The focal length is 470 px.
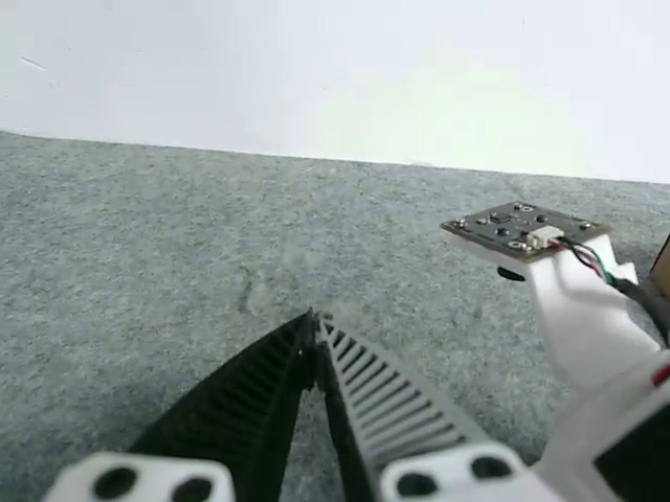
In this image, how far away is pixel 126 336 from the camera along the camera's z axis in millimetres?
276

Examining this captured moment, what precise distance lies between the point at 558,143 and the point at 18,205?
47.5cm

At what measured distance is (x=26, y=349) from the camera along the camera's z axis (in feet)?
0.871

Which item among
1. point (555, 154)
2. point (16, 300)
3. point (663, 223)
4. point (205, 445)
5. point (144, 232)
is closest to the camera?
point (205, 445)

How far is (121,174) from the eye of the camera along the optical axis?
0.432 metres

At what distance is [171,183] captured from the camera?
0.422 m

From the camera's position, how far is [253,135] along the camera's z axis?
46.9 cm

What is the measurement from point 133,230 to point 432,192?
9.98 inches

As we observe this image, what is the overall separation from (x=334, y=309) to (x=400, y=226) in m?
0.112

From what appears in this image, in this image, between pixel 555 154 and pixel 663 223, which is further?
pixel 555 154

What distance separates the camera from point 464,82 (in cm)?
41.9

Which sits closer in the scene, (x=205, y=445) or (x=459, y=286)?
(x=205, y=445)

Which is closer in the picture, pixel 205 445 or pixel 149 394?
pixel 205 445

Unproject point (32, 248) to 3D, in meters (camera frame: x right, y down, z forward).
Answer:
(-0.216, -0.002, 0.339)

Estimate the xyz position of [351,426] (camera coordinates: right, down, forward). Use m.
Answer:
(0.003, 0.033, 0.088)

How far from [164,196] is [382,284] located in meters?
0.208

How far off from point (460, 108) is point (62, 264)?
350mm

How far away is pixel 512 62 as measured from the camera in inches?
15.98

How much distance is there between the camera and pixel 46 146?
1.535ft

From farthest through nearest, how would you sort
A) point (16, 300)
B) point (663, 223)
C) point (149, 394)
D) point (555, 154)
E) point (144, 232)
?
1. point (555, 154)
2. point (663, 223)
3. point (144, 232)
4. point (16, 300)
5. point (149, 394)

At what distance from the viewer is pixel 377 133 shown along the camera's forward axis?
45.6cm

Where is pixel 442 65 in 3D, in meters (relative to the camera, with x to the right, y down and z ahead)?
(0.094, -0.162, 0.412)

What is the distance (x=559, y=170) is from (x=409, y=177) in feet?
0.488
